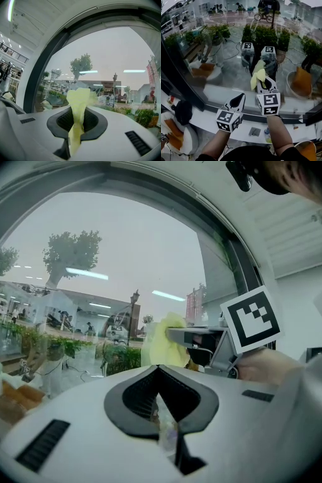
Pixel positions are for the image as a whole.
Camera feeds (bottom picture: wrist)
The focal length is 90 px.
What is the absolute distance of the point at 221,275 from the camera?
874mm

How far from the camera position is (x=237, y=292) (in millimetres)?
849

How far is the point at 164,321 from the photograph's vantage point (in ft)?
0.667

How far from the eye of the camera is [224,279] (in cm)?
87.0

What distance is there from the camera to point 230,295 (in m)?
0.862

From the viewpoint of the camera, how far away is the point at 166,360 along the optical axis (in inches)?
8.21

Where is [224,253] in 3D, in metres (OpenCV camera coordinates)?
(0.850, -0.885, 0.953)

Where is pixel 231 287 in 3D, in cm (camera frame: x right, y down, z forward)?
(78.3, -37.8, 88.0)

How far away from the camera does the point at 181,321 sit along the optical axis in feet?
0.677

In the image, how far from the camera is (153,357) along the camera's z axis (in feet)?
0.648

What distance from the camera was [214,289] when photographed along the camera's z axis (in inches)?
32.22

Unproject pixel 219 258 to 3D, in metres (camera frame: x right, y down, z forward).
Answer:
(0.715, -0.757, 0.910)
